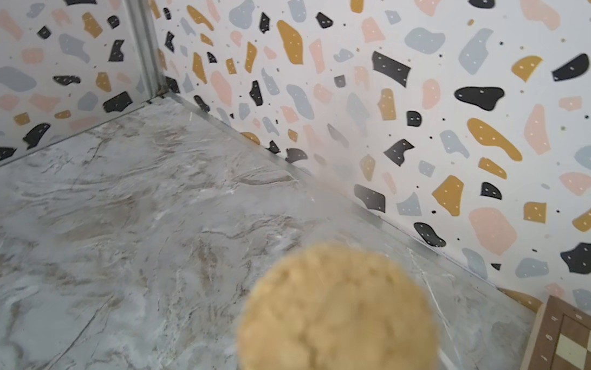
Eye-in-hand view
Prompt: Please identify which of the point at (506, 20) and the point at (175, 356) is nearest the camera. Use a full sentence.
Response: In this photo, of the point at (506, 20) and the point at (175, 356), the one closer to the camera is the point at (506, 20).

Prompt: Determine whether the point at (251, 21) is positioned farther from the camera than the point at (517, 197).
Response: yes

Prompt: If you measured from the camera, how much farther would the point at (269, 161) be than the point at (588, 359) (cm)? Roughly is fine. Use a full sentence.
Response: The additional distance from the camera to the point at (269, 161), beyond the point at (588, 359), is 27 cm.

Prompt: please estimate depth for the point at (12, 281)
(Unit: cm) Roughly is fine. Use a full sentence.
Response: Seen from the camera, the point at (12, 281) lies at a depth of 45 cm.

